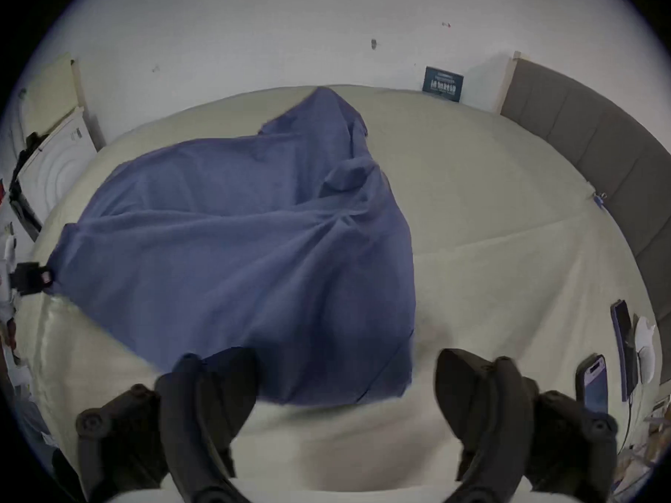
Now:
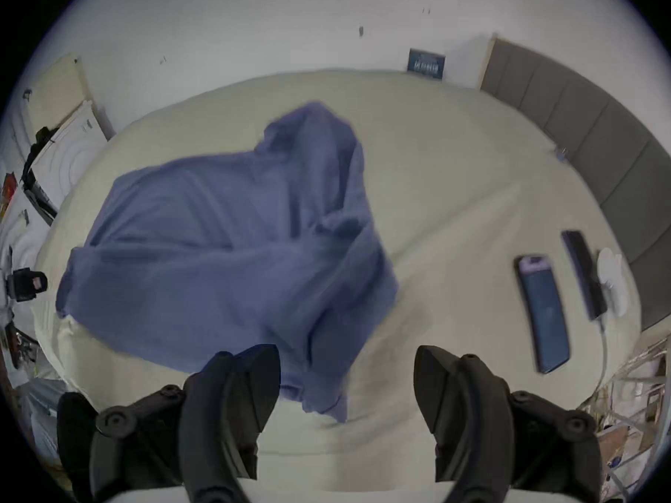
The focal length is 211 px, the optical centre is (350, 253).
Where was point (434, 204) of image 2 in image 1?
[506, 315]
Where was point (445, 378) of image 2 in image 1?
on the gripper
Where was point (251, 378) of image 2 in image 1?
on the gripper
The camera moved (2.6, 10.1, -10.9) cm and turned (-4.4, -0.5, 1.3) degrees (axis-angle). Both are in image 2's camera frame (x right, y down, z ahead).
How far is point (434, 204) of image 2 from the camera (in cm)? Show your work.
Same point in image 1: (506, 315)
Lens distortion: too large to triangulate
Estimated depth ≈ 25.2 cm
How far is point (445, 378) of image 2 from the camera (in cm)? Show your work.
Same point in image 1: it moves with the camera, so can't triangulate
Estimated depth ≈ 8.2 cm
